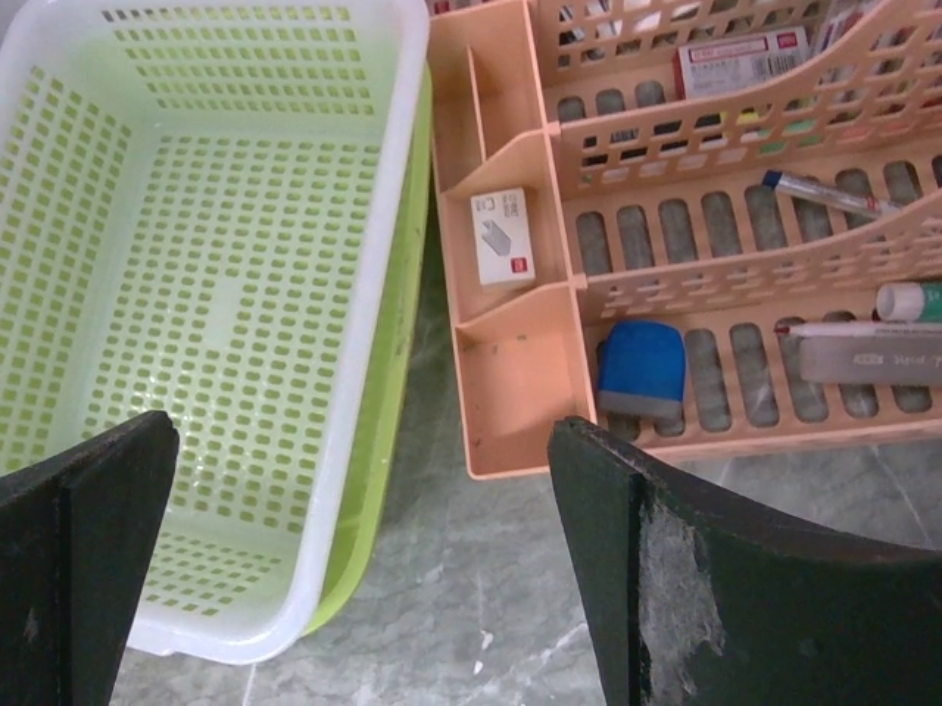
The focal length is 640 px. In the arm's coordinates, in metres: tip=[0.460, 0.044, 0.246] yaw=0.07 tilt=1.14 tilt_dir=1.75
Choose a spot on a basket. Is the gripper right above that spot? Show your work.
Basket: at (155, 272)
Going straight down, the gripper lands at: (474, 483)
Gap right in the image ~ -0.214 m
Gap up in the image ~ 0.144 m
Image right, in the arm's axes = (cos(yaw), sin(yaw)) = (cos(0.07), sin(0.07)) = (0.998, 0.070)
Image up, in the arm's axes = (-sin(yaw), cos(yaw)) = (-0.070, 0.998)
Move = gap right * image right + gap up * image up = -0.214 * (0.998, 0.070) + 0.144 * (-0.070, 0.998) = (-0.224, 0.129) m
New position = tip + move = (0.460, 0.044) + (-0.224, 0.129) = (0.236, 0.173) m
Length of the move = sqrt((-0.224)**2 + 0.129**2) = 0.258 m
Lined up (within 0.02 m)? 0.258 >= 0.02, so no
